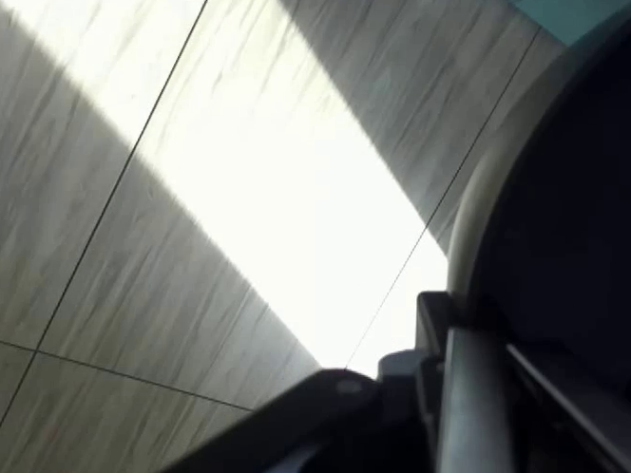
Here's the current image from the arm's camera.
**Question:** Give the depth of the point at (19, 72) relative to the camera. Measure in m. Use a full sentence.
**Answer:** Looking through the camera, the point at (19, 72) is about 1.74 m away.

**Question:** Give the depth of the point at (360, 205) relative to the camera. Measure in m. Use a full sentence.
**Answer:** Looking through the camera, the point at (360, 205) is about 2.08 m away.

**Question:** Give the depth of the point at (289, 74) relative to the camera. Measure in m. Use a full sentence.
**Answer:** Looking through the camera, the point at (289, 74) is about 1.88 m away.

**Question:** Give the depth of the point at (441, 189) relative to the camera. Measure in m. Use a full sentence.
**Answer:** Looking through the camera, the point at (441, 189) is about 2.11 m away.

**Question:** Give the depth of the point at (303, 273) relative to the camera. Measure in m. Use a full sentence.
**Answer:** Looking through the camera, the point at (303, 273) is about 2.13 m away.

